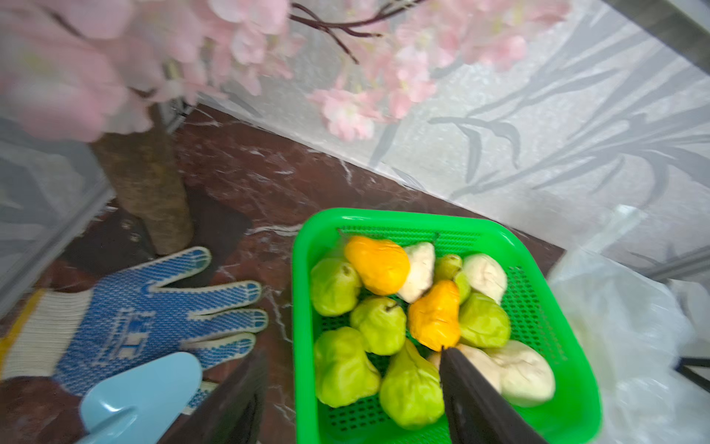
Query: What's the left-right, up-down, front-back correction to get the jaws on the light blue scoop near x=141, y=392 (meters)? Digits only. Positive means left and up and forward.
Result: +0.196, -0.149, +0.076
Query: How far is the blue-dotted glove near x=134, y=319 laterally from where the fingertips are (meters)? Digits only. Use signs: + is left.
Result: +0.231
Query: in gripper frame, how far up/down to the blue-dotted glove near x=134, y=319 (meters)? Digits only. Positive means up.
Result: -0.117
